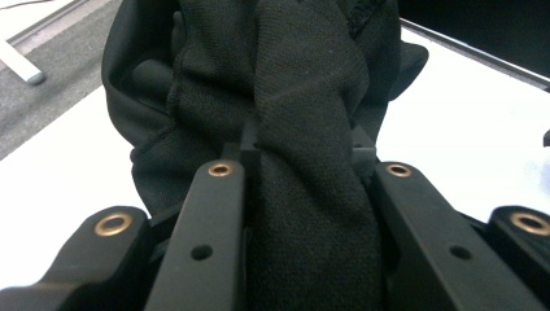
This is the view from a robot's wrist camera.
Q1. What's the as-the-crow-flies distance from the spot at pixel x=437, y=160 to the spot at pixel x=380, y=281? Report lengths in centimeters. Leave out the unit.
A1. 33

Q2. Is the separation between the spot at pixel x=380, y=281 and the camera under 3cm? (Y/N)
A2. N

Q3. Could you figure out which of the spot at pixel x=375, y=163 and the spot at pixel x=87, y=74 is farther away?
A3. spot at pixel x=87, y=74

